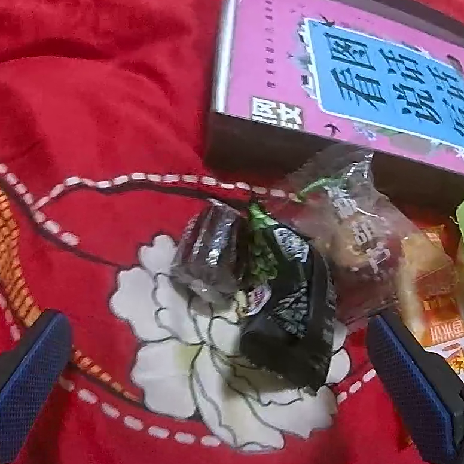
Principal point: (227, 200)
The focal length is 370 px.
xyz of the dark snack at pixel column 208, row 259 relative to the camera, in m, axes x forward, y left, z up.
[0.136, 0.005, -0.019]
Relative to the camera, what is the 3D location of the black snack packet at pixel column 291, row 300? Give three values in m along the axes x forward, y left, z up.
[0.119, -0.023, -0.030]
